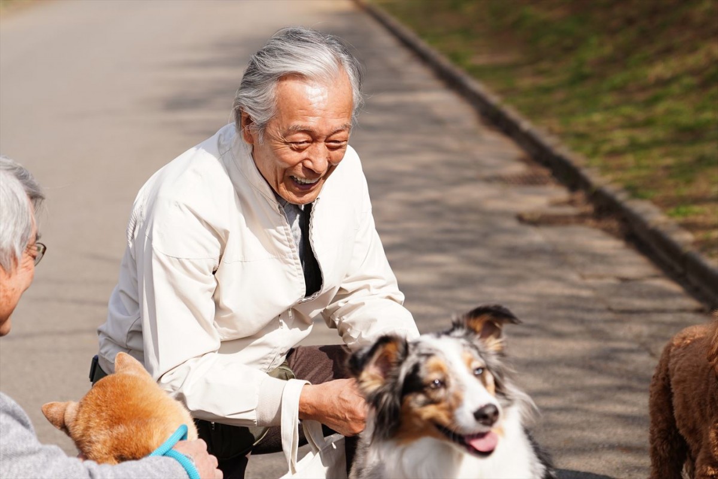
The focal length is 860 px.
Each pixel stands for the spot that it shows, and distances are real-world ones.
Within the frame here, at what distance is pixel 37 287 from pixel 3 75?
9.15 metres

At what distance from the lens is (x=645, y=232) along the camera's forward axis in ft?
21.1

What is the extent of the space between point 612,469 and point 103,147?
7.32 m

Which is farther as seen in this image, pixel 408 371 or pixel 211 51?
pixel 211 51

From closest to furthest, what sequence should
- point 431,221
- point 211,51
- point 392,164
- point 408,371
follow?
point 408,371 → point 431,221 → point 392,164 → point 211,51

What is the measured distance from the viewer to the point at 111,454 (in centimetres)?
212

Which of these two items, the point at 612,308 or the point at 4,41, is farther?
the point at 4,41

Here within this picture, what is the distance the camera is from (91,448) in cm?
213

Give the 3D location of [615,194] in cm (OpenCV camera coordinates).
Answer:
(210, -37, 699)

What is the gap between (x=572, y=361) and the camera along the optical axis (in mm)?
4789

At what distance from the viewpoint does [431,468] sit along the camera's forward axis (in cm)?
262

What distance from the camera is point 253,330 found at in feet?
9.86

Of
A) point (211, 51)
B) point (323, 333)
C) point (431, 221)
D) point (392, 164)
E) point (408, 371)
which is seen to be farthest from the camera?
point (211, 51)

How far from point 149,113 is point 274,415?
8.84 m

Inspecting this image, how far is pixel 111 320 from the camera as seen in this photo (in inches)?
120

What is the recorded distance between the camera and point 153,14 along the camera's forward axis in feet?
72.9

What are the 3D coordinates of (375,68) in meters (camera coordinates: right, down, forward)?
(0.27, -2.76, 13.84)

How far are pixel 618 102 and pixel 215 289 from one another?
290 inches

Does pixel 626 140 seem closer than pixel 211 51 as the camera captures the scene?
Yes

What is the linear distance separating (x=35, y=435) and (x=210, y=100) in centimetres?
987

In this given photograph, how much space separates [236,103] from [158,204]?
0.44 metres

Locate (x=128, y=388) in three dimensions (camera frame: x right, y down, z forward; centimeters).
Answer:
(-59, 38, 220)

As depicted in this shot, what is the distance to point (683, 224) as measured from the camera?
6.20 meters
